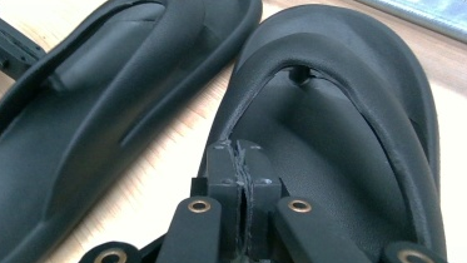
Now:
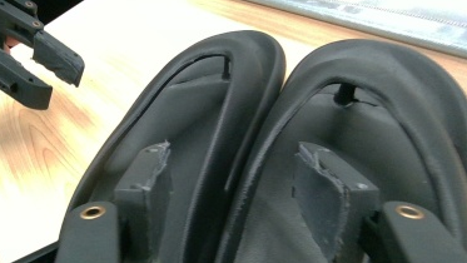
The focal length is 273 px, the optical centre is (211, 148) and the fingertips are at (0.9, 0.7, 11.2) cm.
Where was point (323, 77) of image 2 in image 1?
[275, 60]
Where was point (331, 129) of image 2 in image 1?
[291, 111]
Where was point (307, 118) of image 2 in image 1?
[264, 100]
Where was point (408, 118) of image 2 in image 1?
[369, 106]
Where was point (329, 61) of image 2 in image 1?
[281, 39]
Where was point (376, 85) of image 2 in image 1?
[333, 68]
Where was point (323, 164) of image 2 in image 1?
[246, 161]
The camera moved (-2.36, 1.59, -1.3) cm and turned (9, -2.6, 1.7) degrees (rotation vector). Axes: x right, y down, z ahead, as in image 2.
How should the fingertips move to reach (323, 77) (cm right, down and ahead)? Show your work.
Same point in image 1: (275, 60)
Lens distortion: small
With the camera's turn undone = (275, 60) rotated by (-9, 2.6, -1.7) degrees = (284, 103)
Shift in x = 284 − 323 = -39 px
Pixels from centre = 284 − 211 = 73 px
Depth = (focal length × move right − pixels from centre × move ahead) ÷ shift = (273 × (-2.36) − 73 × (-1.3)) ÷ (-39) = (-644.28 − (-94.9)) ÷ (-39) = -549.38 ÷ (-39) = 14.1 cm
Right of the camera = (x − centre x) × depth ÷ focal length = (323 − 211) × 14.1 ÷ 273 = 5.8 cm
Down from the camera = (y − centre y) × depth ÷ focal length = (77 − 148) × 14.1 ÷ 273 = -3.7 cm
From the fingertips = (right, down, depth) − fingertips = (5.8, -3.7, 14.1) − (0.9, 0.7, 11.2) = (4.9, -4.4, 2.9) cm
If I closed now, would that point be between the fingertips? no
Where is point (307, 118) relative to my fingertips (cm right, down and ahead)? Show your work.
Same point in image 1: (264, 100)
Lens distortion: small
With the camera's turn undone = (264, 100) rotated by (-9, 2.6, -1.7) degrees = (275, 141)
Shift in x = 275 − 307 = -32 px
Pixels from centre = 275 − 211 = 64 px
Depth = (focal length × move right − pixels from centre × move ahead) ÷ shift = (273 × (-2.36) − 64 × (-1.3)) ÷ (-32) = (-644.28 − (-83.2)) ÷ (-32) = -561.08 ÷ (-32) = 17.5 cm
Right of the camera = (x − centre x) × depth ÷ focal length = (307 − 211) × 17.5 ÷ 273 = 6.2 cm
Down from the camera = (y − centre y) × depth ÷ focal length = (118 − 148) × 17.5 ÷ 273 = -1.9 cm
From the fingertips = (right, down, depth) − fingertips = (6.2, -1.9, 17.5) − (0.9, 0.7, 11.2) = (5.3, -2.6, 6.3) cm
If I closed now, would that point be between the fingertips? no
